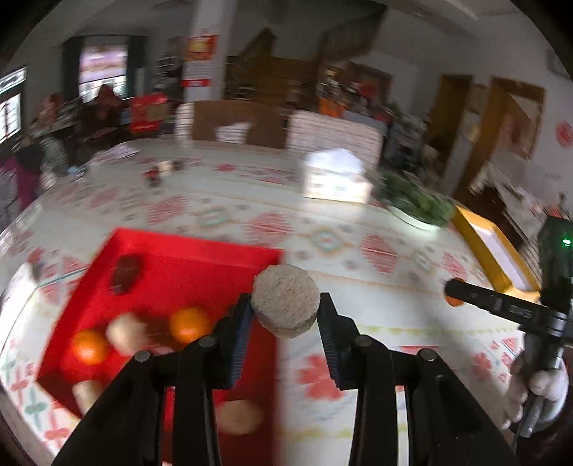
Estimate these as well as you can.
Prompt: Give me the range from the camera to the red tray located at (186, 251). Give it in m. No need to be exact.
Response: Approximately 0.25 meters.

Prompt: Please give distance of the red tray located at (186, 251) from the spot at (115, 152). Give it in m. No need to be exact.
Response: Approximately 0.64 meters.

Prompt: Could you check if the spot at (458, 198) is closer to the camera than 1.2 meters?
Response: No.

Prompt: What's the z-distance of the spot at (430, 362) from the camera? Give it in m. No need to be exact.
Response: Approximately 0.06 meters.

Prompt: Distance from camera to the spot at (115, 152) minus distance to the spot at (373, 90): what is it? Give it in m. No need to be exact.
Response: Approximately -1.79 meters.

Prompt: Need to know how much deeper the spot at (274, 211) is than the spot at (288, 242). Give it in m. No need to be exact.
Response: Approximately 0.06 meters.

